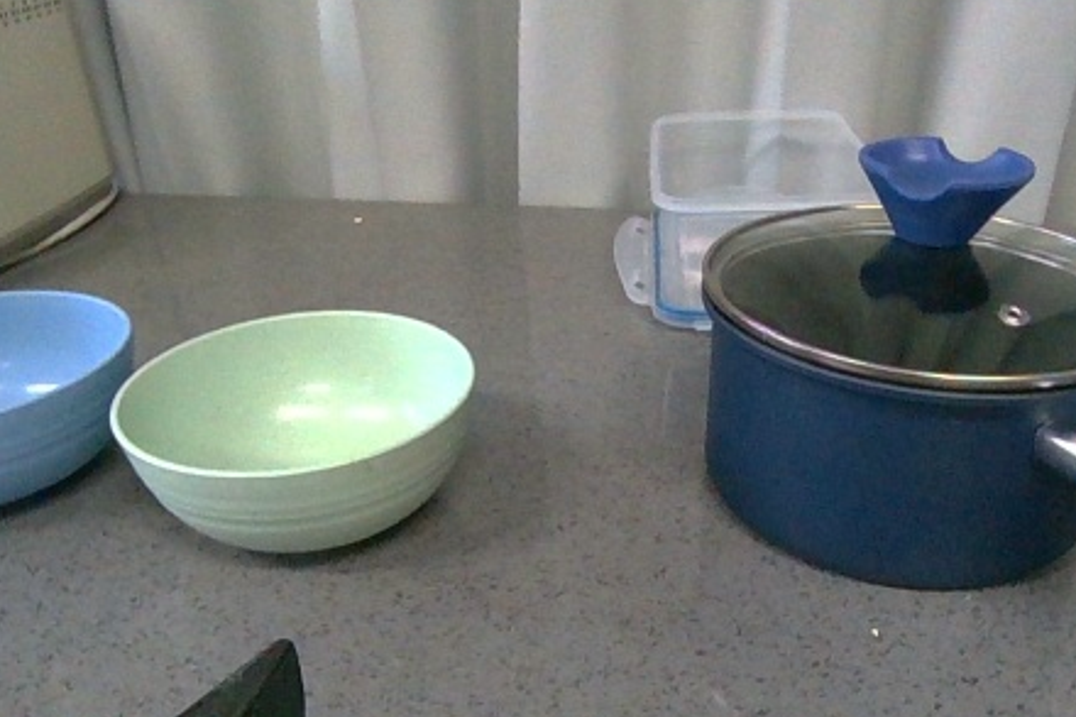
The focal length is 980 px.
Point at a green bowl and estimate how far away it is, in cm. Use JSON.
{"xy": [294, 429], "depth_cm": 42.2}
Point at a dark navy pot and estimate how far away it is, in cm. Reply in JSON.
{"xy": [928, 400], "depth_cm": 30.2}
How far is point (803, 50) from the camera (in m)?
0.67
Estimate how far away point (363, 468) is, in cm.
32.5
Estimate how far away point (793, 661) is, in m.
0.32
